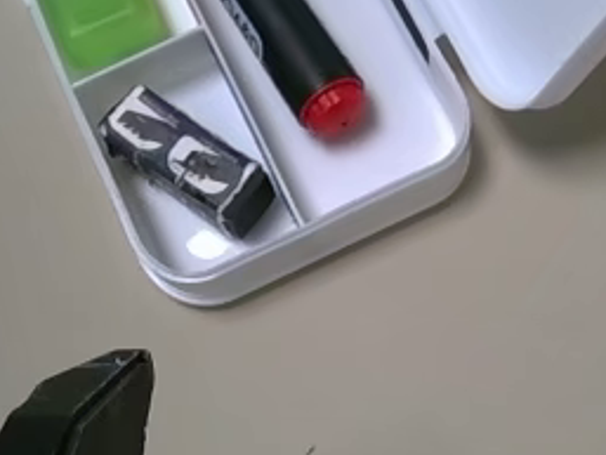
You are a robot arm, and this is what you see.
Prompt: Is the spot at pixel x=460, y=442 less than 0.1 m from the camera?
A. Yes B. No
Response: B. No

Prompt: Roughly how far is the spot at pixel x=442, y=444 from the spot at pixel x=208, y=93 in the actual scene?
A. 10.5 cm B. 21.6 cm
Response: A. 10.5 cm

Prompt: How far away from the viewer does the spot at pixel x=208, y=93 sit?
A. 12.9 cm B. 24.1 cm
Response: B. 24.1 cm

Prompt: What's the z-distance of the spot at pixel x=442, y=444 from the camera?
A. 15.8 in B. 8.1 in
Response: B. 8.1 in

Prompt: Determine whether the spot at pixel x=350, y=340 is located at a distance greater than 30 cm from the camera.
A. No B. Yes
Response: A. No

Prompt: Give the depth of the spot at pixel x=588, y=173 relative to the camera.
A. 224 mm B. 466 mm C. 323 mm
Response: A. 224 mm

